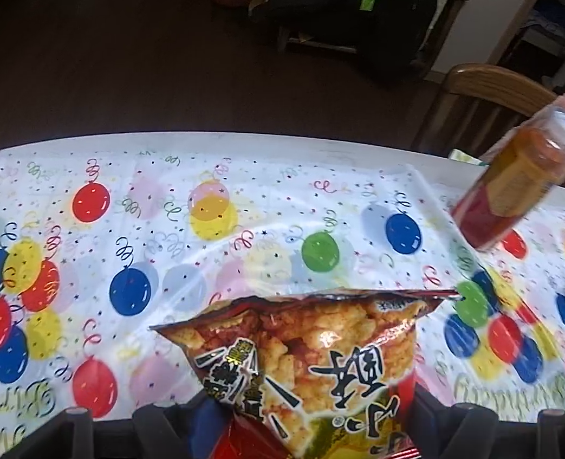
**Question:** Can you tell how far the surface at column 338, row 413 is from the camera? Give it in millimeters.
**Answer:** approx. 113 mm

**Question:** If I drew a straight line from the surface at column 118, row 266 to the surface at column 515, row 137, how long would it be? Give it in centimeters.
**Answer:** approx. 38.7 cm

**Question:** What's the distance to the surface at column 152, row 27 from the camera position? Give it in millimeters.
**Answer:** approx. 1876 mm

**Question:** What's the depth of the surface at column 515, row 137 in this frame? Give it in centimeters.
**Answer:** approx. 33.4 cm

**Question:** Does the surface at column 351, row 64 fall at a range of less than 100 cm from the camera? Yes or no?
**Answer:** no

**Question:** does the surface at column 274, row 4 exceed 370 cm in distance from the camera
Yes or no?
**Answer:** no

